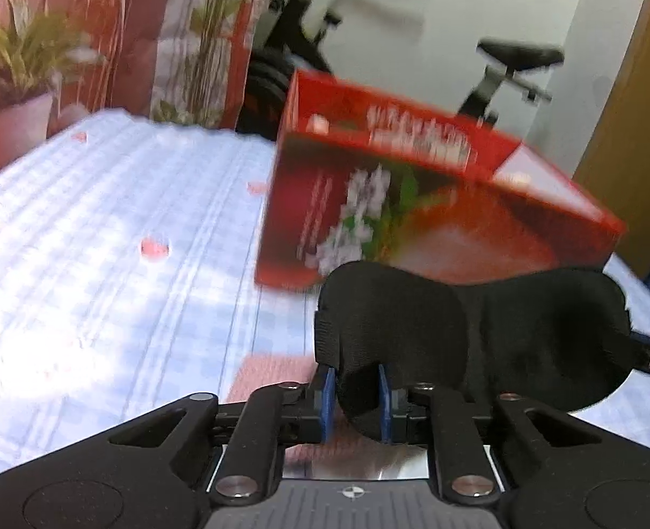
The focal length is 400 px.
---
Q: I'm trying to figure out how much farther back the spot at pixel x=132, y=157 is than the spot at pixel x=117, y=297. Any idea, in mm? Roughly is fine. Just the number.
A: 176
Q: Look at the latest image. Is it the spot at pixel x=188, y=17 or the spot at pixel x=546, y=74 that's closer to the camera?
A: spot at pixel x=188, y=17
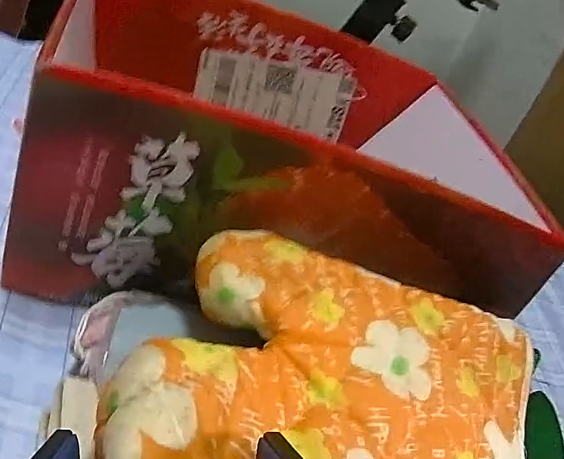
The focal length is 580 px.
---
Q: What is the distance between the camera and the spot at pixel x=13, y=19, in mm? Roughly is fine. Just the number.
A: 920
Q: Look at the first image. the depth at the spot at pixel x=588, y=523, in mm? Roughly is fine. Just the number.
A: 41
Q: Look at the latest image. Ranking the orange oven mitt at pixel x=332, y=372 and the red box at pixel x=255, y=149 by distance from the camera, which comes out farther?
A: red box
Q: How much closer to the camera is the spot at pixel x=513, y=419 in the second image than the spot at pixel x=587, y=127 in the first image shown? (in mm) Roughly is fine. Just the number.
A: 574
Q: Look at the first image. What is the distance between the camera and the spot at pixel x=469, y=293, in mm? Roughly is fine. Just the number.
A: 193
